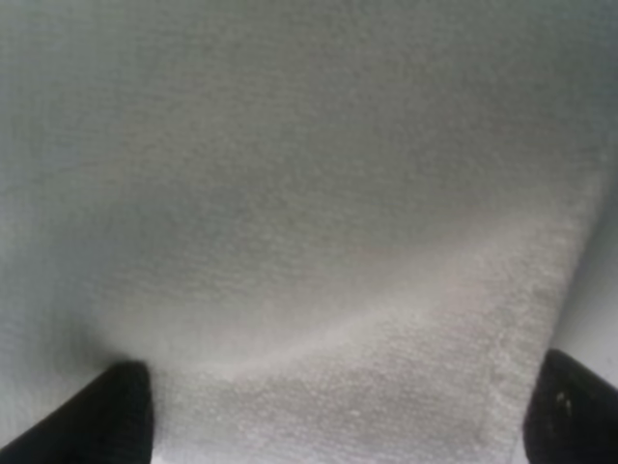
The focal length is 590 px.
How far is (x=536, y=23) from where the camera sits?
91 millimetres

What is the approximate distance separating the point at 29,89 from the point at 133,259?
0.033 metres

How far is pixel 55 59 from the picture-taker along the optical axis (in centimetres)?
9.4

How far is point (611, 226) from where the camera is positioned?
4.08 inches

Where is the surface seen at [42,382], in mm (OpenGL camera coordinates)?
(-52, -30, -116)

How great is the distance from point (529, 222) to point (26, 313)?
93 millimetres

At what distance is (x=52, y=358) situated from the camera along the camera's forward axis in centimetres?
11.4

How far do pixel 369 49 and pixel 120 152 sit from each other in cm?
4.5

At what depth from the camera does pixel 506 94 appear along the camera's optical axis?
9.5cm

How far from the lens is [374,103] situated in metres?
0.096

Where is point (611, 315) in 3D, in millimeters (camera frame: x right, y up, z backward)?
(57, -16, -111)

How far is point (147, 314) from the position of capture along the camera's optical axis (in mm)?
111

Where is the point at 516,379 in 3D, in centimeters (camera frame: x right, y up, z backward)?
(4.1, -3.0, -11.6)

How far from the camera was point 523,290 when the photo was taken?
0.109 meters

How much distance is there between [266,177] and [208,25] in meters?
0.026

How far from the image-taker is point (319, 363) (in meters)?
0.116

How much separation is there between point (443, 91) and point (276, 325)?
0.171 feet
